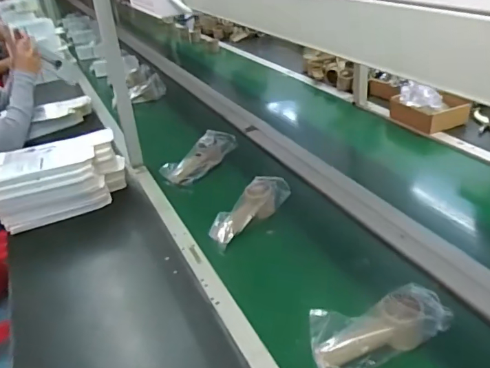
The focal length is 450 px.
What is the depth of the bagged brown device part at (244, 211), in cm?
91.7
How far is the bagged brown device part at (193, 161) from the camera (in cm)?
112.9
